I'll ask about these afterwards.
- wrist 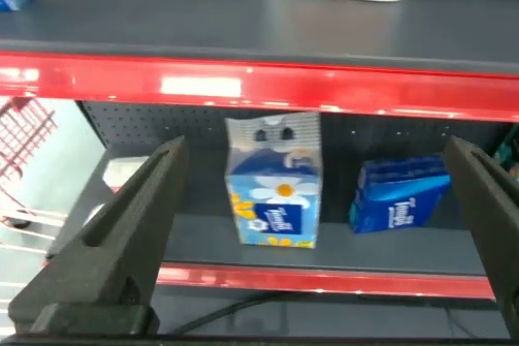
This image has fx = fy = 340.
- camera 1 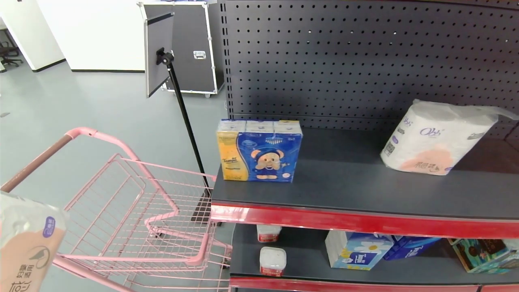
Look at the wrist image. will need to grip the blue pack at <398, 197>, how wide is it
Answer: 16.0 centimeters
